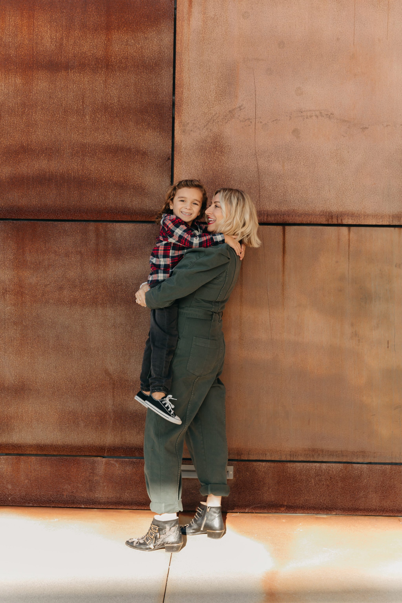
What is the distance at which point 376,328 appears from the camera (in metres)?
3.33

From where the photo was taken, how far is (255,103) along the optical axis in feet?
10.9

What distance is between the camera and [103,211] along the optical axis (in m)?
3.38

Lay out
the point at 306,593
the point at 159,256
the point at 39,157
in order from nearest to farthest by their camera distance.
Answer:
1. the point at 306,593
2. the point at 159,256
3. the point at 39,157

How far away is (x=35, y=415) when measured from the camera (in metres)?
3.38

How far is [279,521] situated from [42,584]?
1.55 m

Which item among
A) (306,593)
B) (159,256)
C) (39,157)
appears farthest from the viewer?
(39,157)

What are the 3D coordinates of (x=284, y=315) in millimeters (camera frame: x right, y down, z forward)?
(597, 103, 3340)

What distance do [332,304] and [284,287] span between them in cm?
36

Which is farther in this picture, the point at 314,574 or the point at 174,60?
the point at 174,60

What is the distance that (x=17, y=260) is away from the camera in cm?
340

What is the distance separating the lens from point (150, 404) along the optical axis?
269 cm

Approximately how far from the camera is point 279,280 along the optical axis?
335cm

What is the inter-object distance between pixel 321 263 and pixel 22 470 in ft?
8.53

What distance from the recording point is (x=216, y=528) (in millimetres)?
2875

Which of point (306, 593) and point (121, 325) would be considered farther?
point (121, 325)

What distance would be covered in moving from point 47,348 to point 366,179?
258 centimetres

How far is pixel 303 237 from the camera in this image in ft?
11.0

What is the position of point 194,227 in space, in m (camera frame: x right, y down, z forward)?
(-0.04, -0.47, 2.97)

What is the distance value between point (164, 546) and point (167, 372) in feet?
3.31

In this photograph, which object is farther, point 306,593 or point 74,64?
point 74,64

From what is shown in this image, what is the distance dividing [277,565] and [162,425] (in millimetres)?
987

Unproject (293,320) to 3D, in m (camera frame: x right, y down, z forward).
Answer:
(0.66, 0.13, 3.34)
